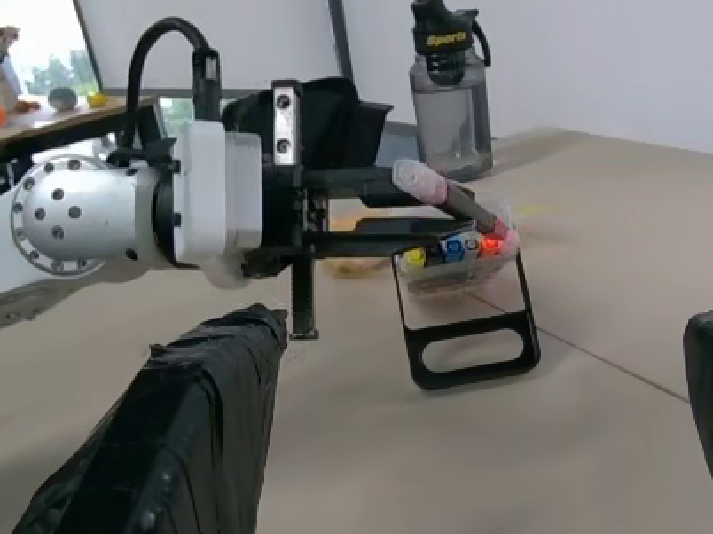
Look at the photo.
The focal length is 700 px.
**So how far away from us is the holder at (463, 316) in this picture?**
40.6 cm.

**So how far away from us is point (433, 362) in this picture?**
41.2 cm.

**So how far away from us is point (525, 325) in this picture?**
38.8 cm.

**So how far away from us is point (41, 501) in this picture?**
6.4 cm.

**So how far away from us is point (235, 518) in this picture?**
7.9 cm.

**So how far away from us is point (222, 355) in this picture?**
8.3 cm.

